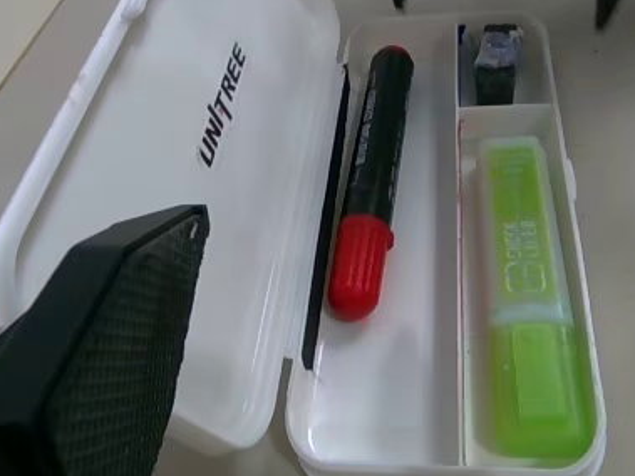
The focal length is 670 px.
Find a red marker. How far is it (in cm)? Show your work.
Pixel: (369, 176)
Endpoints: (348, 179), (396, 189)
Size in the image = sqrt((396 - 348)**2 + (189 - 179)**2) = 49 px
True size ~ 1.7 cm
Depth = focal length * true size / size in the image = 670 * 1.7 / 49 = 23.2 cm
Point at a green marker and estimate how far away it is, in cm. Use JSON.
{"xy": [526, 275], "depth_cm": 20.7}
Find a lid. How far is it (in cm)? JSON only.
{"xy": [173, 134], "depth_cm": 17.6}
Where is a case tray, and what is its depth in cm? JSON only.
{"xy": [443, 455], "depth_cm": 17.6}
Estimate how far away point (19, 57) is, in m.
0.33
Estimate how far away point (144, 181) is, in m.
0.16
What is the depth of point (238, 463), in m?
0.18
